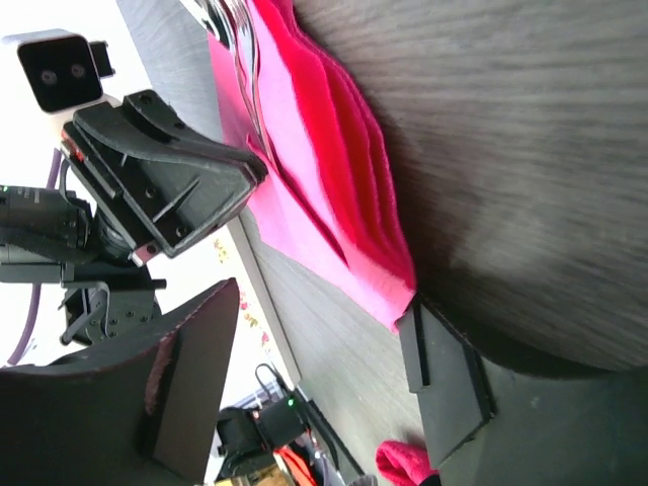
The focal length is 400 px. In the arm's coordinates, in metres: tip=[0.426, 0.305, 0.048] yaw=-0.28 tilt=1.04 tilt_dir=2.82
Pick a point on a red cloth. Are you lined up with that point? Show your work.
Red cloth: at (403, 463)
Where the gripper would land if lowered straight down: (385, 258)
Gap right in the picture: about 0.051 m
Gap up in the picture: about -0.117 m
Picture right, in the arm's axes = (cos(yaw), sin(yaw)) = (cos(-0.28), sin(-0.28)) = (0.961, -0.276)
Picture up, in the arm's axes = (-sin(yaw), cos(yaw)) = (0.276, 0.961)
Move = gap right * picture right + gap up * picture up = 0.051 * (0.961, -0.276) + (-0.117) * (0.276, 0.961) = (0.017, -0.127) m
Goal = tip + move = (0.426, 0.305) + (0.017, -0.127) = (0.443, 0.178) m
Distance to move = sqrt(0.017^2 + (-0.127)^2) = 0.128 m
Lined up (within 0.02 m)? 0.128 >= 0.02, so no
